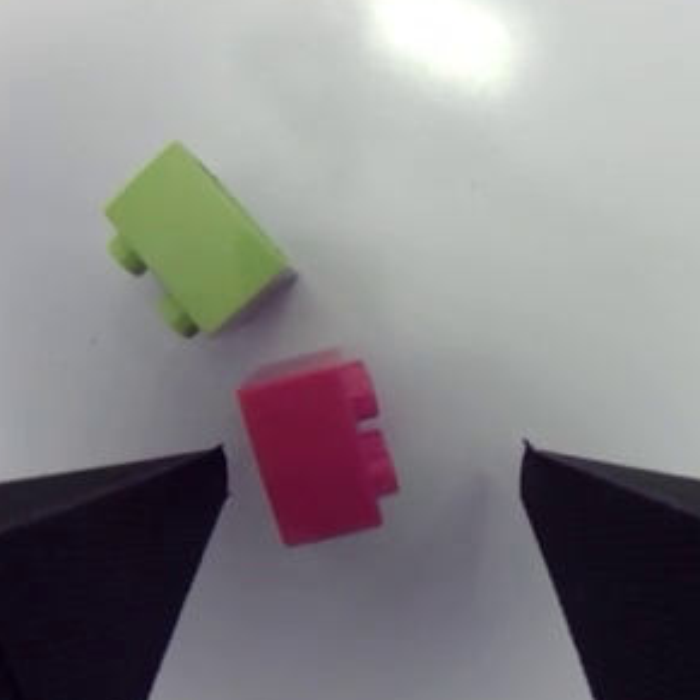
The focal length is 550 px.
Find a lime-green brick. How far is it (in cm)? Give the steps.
Location: (198, 241)
Edge pixels: (153, 278), (239, 204)
Size in the image = sqrt((239 - 153)^2 + (278 - 204)^2) = 113 px
Real size ≈ 2.0 cm
Depth = focal length * real size / size in the image = 550 * 2.0 / 113 = 9.7 cm
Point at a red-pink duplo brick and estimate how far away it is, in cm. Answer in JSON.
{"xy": [318, 448], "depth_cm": 9.5}
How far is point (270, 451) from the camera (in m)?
0.094
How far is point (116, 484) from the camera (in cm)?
6.9
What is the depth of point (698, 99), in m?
0.128
